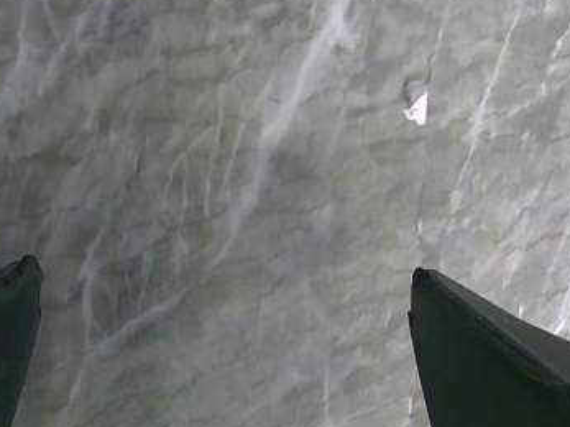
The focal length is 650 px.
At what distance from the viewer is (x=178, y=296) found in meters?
0.17

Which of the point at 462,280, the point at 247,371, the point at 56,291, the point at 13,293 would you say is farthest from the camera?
the point at 462,280

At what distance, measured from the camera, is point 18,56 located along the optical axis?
0.462ft

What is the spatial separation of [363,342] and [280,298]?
39 mm

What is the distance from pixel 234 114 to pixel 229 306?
5.4 centimetres

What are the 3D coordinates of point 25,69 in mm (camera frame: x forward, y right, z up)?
(142, -59, 33)

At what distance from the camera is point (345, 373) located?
212mm

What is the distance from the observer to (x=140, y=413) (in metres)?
0.18

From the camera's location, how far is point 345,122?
0.19 metres

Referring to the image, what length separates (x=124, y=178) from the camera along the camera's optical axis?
160mm

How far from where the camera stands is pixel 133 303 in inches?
6.63

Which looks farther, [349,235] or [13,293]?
[349,235]

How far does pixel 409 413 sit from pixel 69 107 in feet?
0.52

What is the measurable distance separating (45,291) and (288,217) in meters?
0.07

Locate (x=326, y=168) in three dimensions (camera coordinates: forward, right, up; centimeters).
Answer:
(19.1, 1.2, 1.3)

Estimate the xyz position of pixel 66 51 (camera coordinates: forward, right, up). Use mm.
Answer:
(146, -51, 38)

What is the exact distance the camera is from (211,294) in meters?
0.18

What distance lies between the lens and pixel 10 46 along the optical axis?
0.14 meters

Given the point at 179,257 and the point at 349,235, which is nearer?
the point at 179,257

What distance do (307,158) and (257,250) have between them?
0.099 feet

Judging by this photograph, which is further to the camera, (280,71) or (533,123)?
(533,123)

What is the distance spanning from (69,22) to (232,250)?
74 mm

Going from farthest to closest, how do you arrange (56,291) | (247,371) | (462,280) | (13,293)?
1. (462,280)
2. (247,371)
3. (56,291)
4. (13,293)
